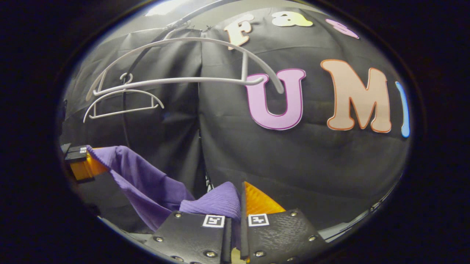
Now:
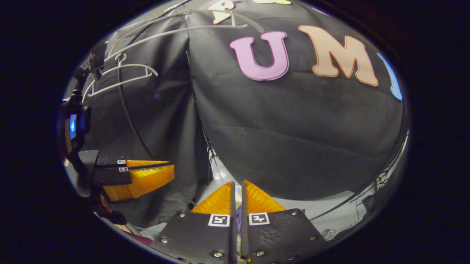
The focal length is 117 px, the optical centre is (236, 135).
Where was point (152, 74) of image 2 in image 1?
[158, 106]
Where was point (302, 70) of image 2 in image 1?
[315, 122]
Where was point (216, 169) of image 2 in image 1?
hidden
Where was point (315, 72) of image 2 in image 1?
[329, 125]
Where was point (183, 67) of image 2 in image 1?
[192, 98]
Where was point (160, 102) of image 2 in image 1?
[164, 135]
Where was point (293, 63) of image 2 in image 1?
[307, 112]
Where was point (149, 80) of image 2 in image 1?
[155, 111]
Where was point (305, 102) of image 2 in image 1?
[312, 155]
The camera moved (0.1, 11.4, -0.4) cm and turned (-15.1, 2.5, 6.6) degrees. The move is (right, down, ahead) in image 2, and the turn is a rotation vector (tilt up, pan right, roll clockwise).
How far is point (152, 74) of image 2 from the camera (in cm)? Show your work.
In image 1: (158, 106)
Lens distortion: too large to triangulate
Depth: about 38.6 cm
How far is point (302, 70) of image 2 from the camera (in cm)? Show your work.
In image 1: (315, 122)
Lens distortion: too large to triangulate
Depth: about 36.6 cm
